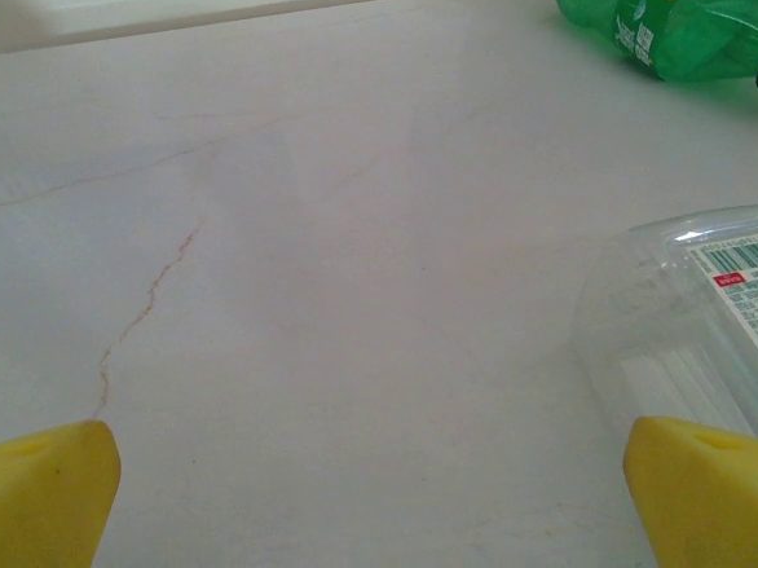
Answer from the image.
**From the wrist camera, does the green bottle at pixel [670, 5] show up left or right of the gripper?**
Right for the green bottle at pixel [670, 5].

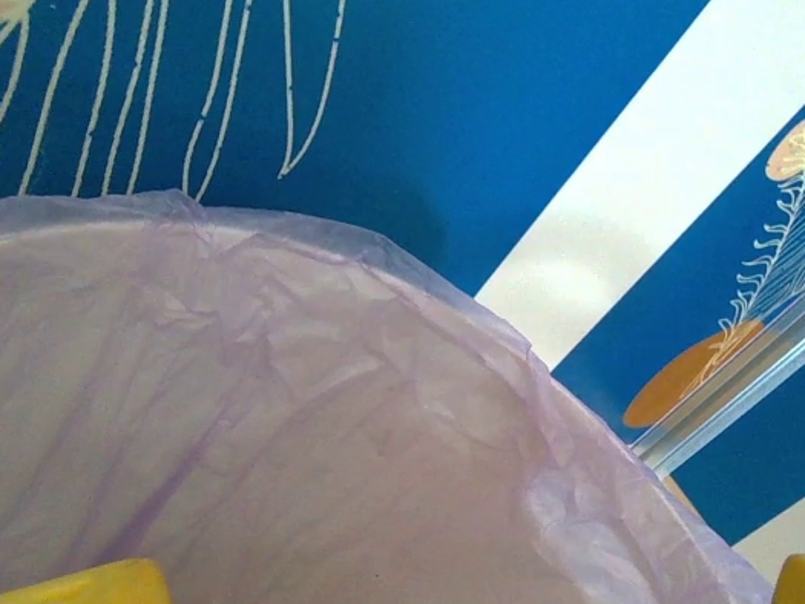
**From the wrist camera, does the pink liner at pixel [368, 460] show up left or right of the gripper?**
Left for the pink liner at pixel [368, 460].

